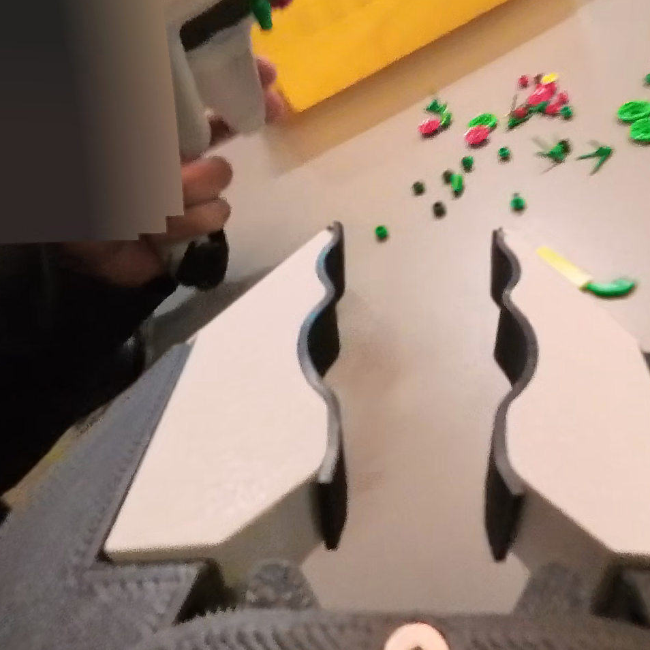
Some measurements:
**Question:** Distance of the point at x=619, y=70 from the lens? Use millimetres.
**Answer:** 296 millimetres.

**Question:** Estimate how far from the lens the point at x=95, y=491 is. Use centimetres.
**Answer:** 7.7 centimetres.

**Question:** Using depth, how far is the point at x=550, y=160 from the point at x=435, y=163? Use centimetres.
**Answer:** 7.2 centimetres.

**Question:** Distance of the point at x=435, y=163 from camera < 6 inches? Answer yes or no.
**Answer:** No.

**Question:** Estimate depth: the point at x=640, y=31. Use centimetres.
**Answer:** 31.1 centimetres.

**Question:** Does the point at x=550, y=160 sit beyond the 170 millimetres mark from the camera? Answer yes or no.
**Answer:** Yes.

